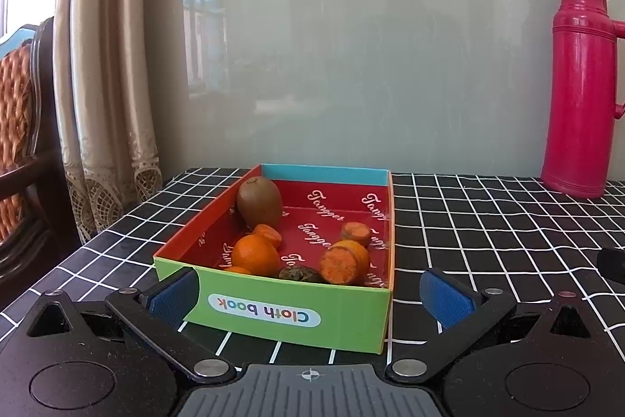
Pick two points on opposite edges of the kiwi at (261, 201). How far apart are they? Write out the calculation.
True span ≈ 4.8 cm
Endpoints: (236, 203), (281, 201)
Span in pixels = √((281 - 236)² + (203 - 201)²) = 45 px
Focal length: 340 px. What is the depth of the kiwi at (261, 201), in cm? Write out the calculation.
Depth = focal length × true span / span in pixels = 340 × 4.8 / 45 = 36.3 cm
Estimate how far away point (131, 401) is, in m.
0.045
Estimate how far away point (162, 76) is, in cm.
63.7
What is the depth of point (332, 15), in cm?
53.9
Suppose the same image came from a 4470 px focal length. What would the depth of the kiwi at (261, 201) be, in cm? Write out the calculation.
Depth = focal length × true span / span in pixels = 4470 × 4.8 / 45 = 476.8 cm
